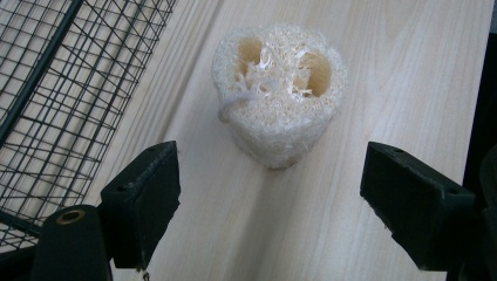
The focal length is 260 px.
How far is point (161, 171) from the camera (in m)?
0.081
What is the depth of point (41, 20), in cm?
21.4
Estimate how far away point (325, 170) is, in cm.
17.9
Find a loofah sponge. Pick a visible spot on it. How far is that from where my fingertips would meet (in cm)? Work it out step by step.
Where the fingertips would meet: at (270, 157), depth ≈ 11.4 cm
Loofah sponge: at (280, 72), depth ≈ 11.2 cm
Forward = object depth − fingertip depth = 11.2 − 11.4 = -0.2 cm
Right of the fingertips ≈ 0.5 cm
Down from the fingertips ≈ -3.8 cm
Straight-line distance = √(forward² + right² + down²) = √((-0.2)² + 0.5² + (-3.8)²) = 3.8 cm
